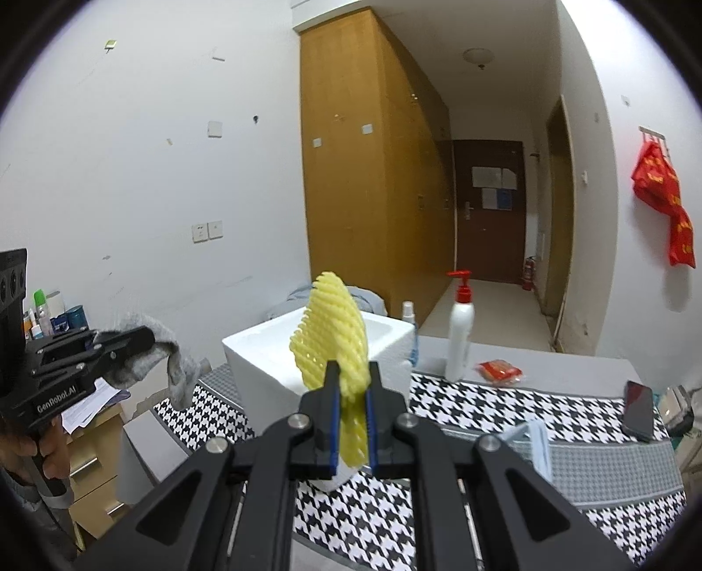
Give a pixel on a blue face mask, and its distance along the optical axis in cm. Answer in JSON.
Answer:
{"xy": [538, 444], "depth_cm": 21.9}

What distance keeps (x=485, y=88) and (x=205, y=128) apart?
3.124 meters

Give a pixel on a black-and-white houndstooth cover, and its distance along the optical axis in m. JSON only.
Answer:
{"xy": [505, 409], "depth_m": 0.362}

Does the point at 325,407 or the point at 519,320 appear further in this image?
the point at 519,320

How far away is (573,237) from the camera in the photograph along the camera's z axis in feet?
4.766

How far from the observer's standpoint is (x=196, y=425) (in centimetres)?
36.3

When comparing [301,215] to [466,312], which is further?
[301,215]

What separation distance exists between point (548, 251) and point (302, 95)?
2.736 meters

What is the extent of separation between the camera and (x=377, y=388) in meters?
0.098

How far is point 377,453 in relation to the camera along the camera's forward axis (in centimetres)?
7.0

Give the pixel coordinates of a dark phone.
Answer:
(639,409)

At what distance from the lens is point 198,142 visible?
973 mm

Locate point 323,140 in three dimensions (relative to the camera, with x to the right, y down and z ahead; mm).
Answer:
(-178, -1008, 1497)

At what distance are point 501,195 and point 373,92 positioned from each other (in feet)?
8.891

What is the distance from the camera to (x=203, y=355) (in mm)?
1194

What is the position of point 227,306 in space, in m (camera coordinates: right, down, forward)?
(-0.649, 0.037, 1.298)

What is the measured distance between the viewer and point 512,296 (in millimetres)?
2930

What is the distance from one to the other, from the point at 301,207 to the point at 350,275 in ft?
1.859

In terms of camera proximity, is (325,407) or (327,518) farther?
(327,518)

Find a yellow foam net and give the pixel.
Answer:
(334,334)

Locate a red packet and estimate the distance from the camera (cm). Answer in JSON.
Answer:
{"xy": [500, 369], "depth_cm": 42.9}

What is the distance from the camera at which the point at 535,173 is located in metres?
2.718

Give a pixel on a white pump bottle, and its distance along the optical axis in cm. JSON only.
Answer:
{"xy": [461, 334], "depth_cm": 42.0}
